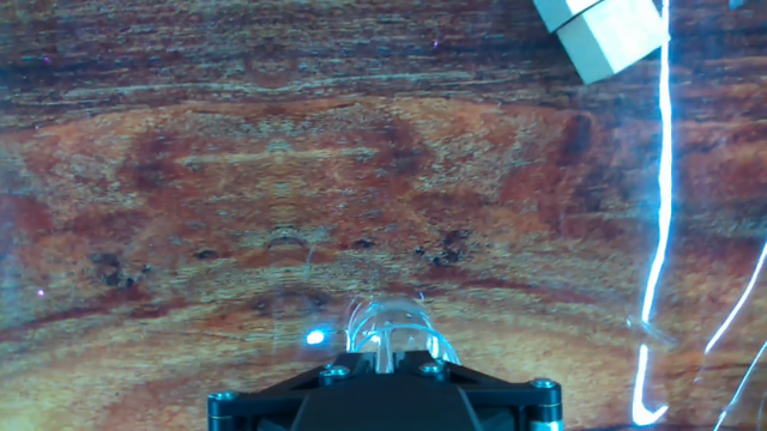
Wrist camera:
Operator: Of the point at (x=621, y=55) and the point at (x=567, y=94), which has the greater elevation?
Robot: The point at (x=621, y=55)
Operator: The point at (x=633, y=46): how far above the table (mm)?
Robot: 62 millimeters
